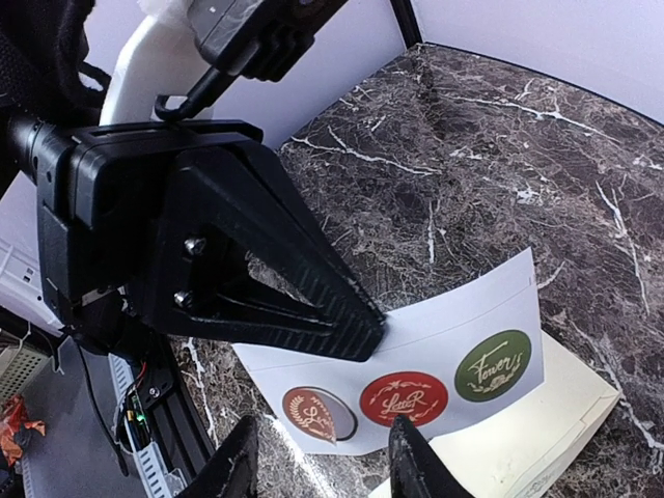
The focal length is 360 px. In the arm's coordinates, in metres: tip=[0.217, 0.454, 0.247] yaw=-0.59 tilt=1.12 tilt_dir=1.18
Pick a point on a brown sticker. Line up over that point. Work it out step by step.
Brown sticker: pixel (320, 413)
Where the gripper would land: (365, 442)
Gap right in the picture ≈ -0.015 m
Gap up in the picture ≈ 0.012 m
Picture right, in the arm's axes = (cos(yaw), sin(yaw)) = (cos(-0.59), sin(-0.59)) = (0.831, -0.556)
Picture up, in the arm's axes = (-sin(yaw), cos(yaw)) = (0.556, 0.831)
Move = gap right * picture right + gap up * picture up = -0.015 * (0.831, -0.556) + 0.012 * (0.556, 0.831) = (-0.006, 0.018) m
Goal = tip + move = (0.217, 0.454) + (-0.006, 0.018) = (0.211, 0.472) m
Distance to move = sqrt((-0.006)^2 + 0.018^2) = 0.019 m
Lined up already (within 0.02 m)? 0.019 < 0.02, so yes
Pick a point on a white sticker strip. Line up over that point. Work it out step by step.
White sticker strip: pixel (436, 353)
Where the gripper would land: (365, 442)
Gap right in the picture ≈ 0.034 m
Gap up in the picture ≈ 0.024 m
Picture right, in the arm's axes = (cos(yaw), sin(yaw)) = (cos(-0.59), sin(-0.59)) = (0.831, -0.556)
Picture up, in the arm's axes = (-sin(yaw), cos(yaw)) = (0.556, 0.831)
Move = gap right * picture right + gap up * picture up = 0.034 * (0.831, -0.556) + 0.024 * (0.556, 0.831) = (0.042, 0.001) m
Goal = tip + move = (0.217, 0.454) + (0.042, 0.001) = (0.259, 0.455) m
Distance to move = sqrt(0.042^2 + 0.001^2) = 0.042 m
Lined up already (within 0.02 m)? 0.042 >= 0.02, so no
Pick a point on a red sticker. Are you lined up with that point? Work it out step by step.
Red sticker: pixel (405, 398)
Where the gripper would land: (365, 442)
Gap right in the picture ≈ 0.019 m
Gap up in the picture ≈ 0.013 m
Picture right, in the arm's axes = (cos(yaw), sin(yaw)) = (cos(-0.59), sin(-0.59)) = (0.831, -0.556)
Picture up, in the arm's axes = (-sin(yaw), cos(yaw)) = (0.556, 0.831)
Move = gap right * picture right + gap up * picture up = 0.019 * (0.831, -0.556) + 0.013 * (0.556, 0.831) = (0.023, 0.000) m
Goal = tip + move = (0.217, 0.454) + (0.023, 0.000) = (0.240, 0.454) m
Distance to move = sqrt(0.023^2 + 0.000^2) = 0.023 m
Lined up (within 0.02 m)? 0.023 >= 0.02, so no
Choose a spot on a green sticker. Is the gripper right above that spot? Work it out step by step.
Green sticker: pixel (492, 365)
Where the gripper would land: (365, 442)
Gap right in the picture ≈ 0.052 m
Gap up in the picture ≈ 0.019 m
Picture right, in the arm's axes = (cos(yaw), sin(yaw)) = (cos(-0.59), sin(-0.59)) = (0.831, -0.556)
Picture up, in the arm's axes = (-sin(yaw), cos(yaw)) = (0.556, 0.831)
Move = gap right * picture right + gap up * picture up = 0.052 * (0.831, -0.556) + 0.019 * (0.556, 0.831) = (0.054, -0.013) m
Goal = tip + move = (0.217, 0.454) + (0.054, -0.013) = (0.271, 0.441) m
Distance to move = sqrt(0.054^2 + (-0.013)^2) = 0.056 m
Lined up (within 0.02 m)? 0.056 >= 0.02, so no
